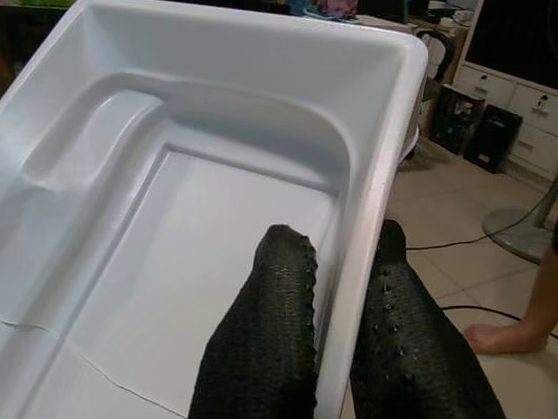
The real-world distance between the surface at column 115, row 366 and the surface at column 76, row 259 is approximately 4 cm.
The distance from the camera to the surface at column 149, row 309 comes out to 13 cm.
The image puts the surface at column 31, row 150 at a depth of 14 cm.
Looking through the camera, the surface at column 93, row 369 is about 13 cm away.
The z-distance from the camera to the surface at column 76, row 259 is 14 cm.
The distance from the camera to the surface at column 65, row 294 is 14 cm.
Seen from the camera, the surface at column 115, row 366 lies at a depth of 13 cm.
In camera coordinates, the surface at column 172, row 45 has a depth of 13 cm.
